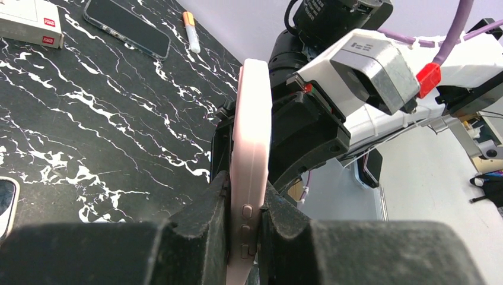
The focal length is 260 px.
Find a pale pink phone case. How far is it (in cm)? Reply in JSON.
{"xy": [254, 101], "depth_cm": 8.7}
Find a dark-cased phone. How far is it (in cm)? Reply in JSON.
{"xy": [105, 14], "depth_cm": 45.0}
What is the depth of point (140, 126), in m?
0.407
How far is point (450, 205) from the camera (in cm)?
209.5
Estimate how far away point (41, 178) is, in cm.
29.1
